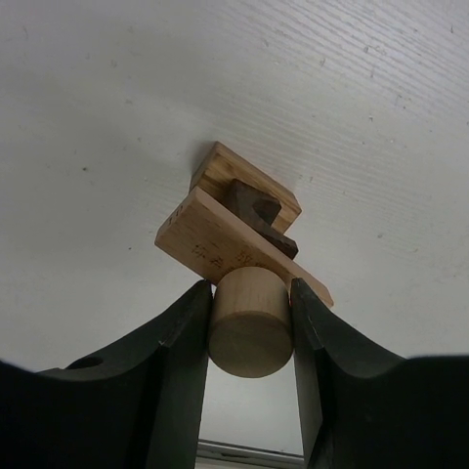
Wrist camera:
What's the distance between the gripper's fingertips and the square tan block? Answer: 8.2 centimeters
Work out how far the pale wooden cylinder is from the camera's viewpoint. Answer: 12.4 centimeters
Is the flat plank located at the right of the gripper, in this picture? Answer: No
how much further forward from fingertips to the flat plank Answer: 1.0 centimeters
